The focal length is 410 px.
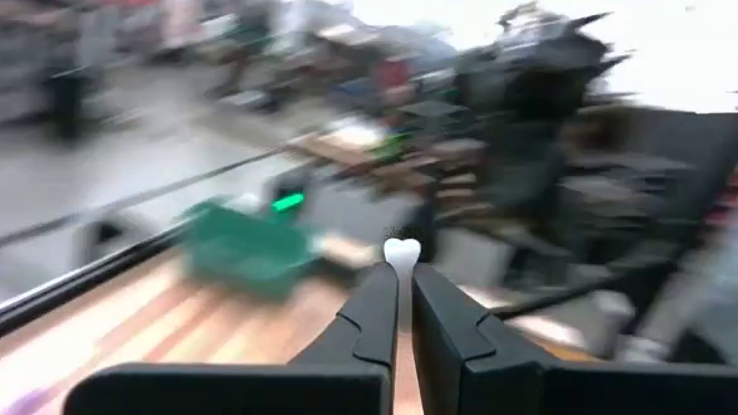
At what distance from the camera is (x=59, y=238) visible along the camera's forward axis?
78.21 inches

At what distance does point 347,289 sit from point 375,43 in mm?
4186

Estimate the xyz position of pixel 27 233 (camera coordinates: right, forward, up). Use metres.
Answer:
(-1.667, 1.946, -0.126)

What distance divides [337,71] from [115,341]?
4.462 m

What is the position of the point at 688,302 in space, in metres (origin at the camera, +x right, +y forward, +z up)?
(1.987, 2.510, -0.591)

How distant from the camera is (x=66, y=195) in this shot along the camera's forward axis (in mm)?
2396

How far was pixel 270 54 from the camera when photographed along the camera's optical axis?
469.3cm

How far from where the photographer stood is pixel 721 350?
7.164 feet

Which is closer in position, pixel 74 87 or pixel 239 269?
pixel 239 269

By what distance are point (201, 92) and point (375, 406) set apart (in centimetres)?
543.6

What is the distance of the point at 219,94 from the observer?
191.55 inches

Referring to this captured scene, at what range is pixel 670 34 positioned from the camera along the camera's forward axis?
3.670 m

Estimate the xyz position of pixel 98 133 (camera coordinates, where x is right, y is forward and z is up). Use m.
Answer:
(-2.340, 3.484, 0.636)

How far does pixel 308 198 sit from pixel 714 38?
400.5 cm

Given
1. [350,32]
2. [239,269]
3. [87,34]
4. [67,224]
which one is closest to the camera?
[239,269]

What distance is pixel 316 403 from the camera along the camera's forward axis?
0.034 meters

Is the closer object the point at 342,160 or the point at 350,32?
the point at 342,160

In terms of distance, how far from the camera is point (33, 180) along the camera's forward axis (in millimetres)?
2430

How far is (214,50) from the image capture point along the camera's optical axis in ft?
15.671

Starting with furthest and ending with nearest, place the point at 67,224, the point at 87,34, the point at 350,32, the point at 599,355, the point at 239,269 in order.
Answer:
the point at 350,32, the point at 87,34, the point at 67,224, the point at 599,355, the point at 239,269

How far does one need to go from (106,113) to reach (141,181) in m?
1.430

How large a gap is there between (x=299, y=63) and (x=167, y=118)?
5.130 ft

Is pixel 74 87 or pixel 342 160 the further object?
pixel 74 87
